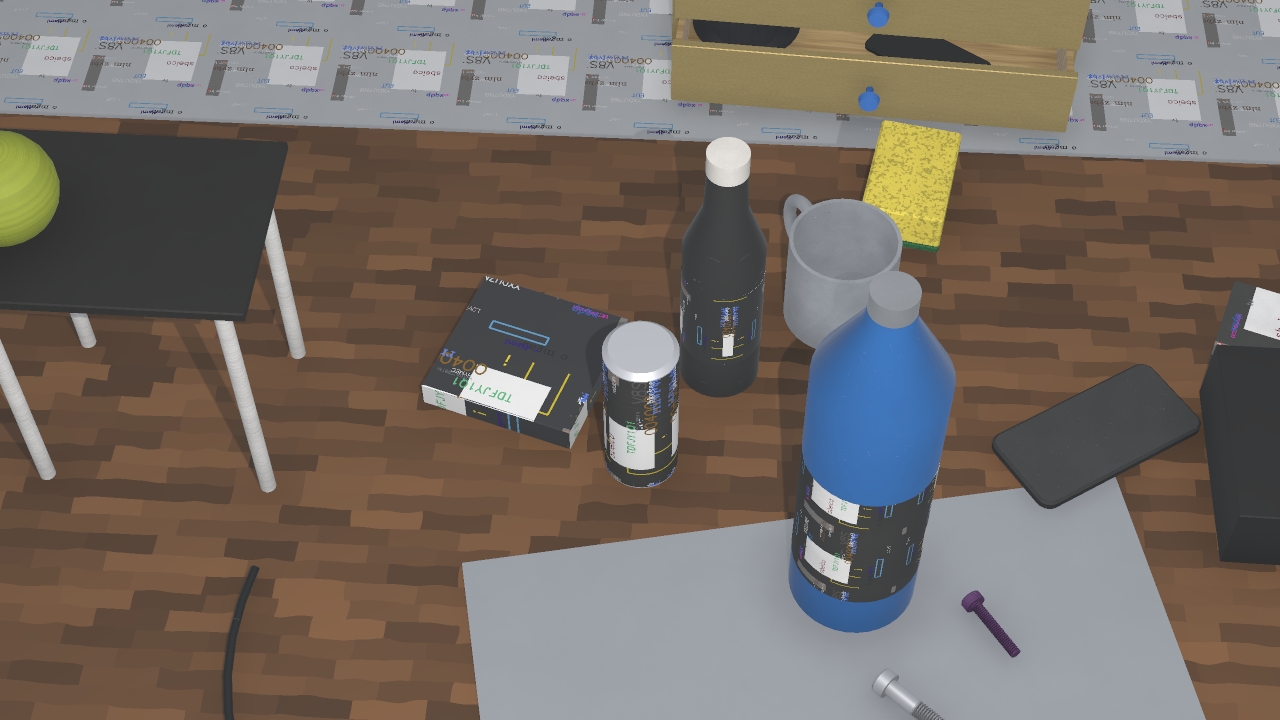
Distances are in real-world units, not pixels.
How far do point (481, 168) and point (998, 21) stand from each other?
1.028 metres

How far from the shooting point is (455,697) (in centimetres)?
130.6

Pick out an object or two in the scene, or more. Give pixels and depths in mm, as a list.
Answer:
- phone (1095, 435): 1425 mm
- can (641, 403): 1325 mm

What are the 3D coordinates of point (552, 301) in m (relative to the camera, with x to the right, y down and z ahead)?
(-0.067, -0.045, 1.491)

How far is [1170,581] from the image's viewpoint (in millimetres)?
1360

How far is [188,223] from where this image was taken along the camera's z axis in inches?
50.42

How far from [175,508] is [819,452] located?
49.1 cm

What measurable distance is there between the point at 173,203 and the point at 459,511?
0.978ft

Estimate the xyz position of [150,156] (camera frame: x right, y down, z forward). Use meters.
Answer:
(-0.331, -0.138, 1.318)

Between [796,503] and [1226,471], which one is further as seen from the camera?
[1226,471]

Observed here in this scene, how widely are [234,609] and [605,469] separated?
0.923 feet

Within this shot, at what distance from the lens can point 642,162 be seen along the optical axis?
1.611 m

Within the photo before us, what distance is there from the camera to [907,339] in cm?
112.8

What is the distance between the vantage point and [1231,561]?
1368mm

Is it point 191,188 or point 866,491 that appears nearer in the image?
point 866,491

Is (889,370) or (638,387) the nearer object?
(889,370)

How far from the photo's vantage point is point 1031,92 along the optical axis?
2.452 metres

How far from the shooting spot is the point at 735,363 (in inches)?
56.34
